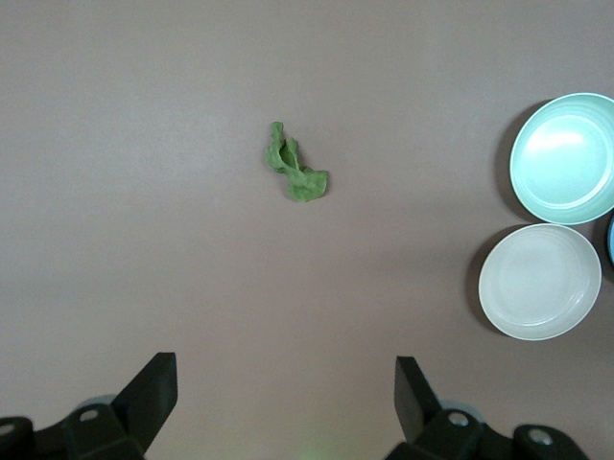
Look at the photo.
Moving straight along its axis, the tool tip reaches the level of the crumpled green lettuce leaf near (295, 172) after 39.7 centimeters.
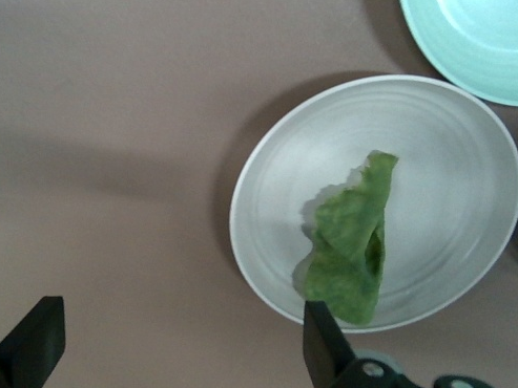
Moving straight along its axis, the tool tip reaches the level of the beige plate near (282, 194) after 13.3 centimeters.
